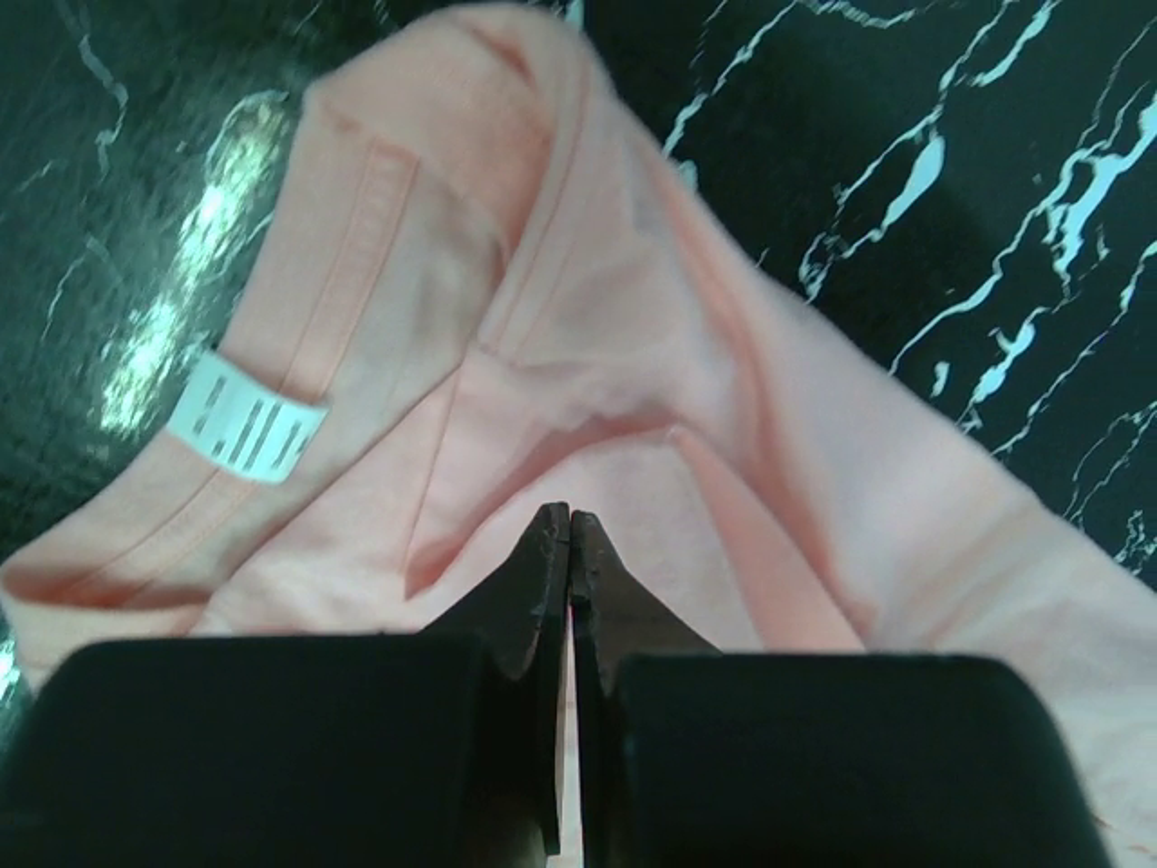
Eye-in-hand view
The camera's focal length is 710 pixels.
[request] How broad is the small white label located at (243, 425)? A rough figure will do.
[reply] roughly 3 cm
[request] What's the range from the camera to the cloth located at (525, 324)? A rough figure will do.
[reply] roughly 17 cm
